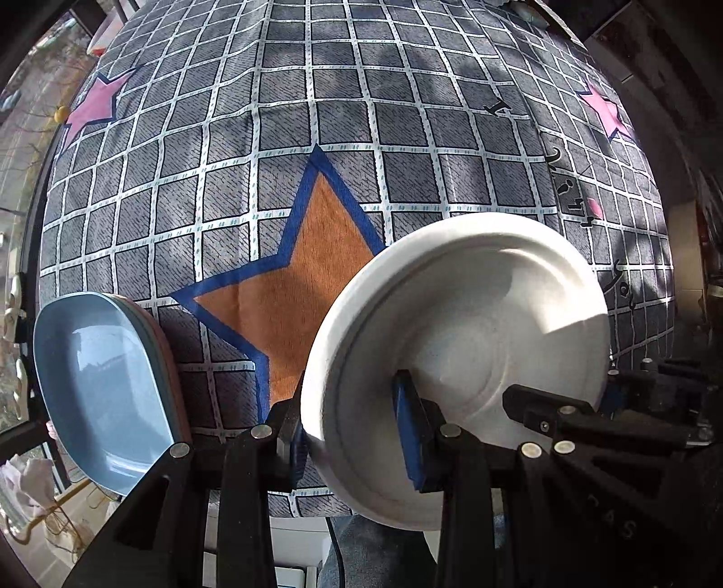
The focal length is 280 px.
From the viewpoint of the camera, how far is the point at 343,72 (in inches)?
7.43

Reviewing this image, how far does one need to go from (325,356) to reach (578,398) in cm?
12.1

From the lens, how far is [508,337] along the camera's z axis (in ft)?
0.410

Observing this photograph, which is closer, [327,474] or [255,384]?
[327,474]

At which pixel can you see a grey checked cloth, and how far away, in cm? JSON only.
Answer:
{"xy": [361, 113], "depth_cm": 19.2}

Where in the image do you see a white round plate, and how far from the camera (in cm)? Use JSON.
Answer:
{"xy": [475, 343], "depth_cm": 12.9}

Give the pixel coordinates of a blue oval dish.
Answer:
[99, 385]

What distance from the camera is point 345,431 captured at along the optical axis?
0.101 metres

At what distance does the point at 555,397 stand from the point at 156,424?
26.2 centimetres

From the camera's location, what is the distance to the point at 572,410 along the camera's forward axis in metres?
0.073

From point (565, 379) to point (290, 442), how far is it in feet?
0.408

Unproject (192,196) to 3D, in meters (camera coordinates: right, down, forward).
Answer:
(-0.130, -0.088, 0.181)

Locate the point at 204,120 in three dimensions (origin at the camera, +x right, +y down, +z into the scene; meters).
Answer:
(-0.136, -0.166, 0.179)

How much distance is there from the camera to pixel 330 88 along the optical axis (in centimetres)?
18.8

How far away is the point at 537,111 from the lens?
20.8 cm

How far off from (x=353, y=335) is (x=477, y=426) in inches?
3.71

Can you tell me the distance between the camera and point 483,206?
0.201 m

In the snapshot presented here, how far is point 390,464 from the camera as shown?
10.9 cm

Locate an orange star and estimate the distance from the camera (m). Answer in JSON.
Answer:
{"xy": [307, 271], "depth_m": 0.190}

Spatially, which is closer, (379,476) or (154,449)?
(379,476)
